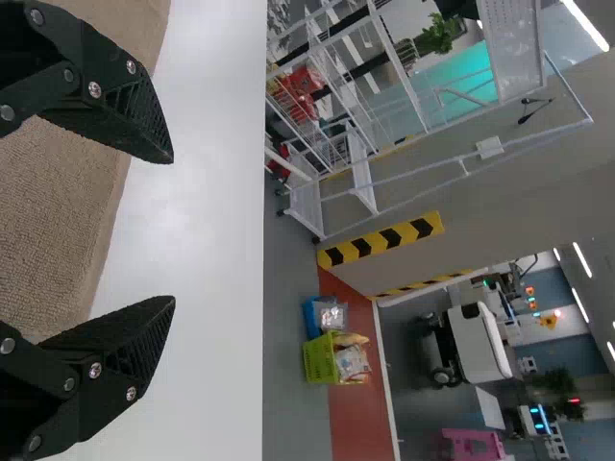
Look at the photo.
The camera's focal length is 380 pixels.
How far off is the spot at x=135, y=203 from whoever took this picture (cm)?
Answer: Looks like 31.8 cm.
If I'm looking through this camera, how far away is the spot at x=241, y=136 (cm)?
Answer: Around 50.5 cm.
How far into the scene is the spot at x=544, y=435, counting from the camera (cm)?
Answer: Estimated at 691.8 cm.
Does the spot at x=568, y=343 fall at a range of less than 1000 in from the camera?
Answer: Yes
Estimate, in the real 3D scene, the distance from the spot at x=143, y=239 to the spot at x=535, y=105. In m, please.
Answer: 2.250 m or so.
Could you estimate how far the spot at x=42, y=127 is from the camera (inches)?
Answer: Maybe 10.5 in.
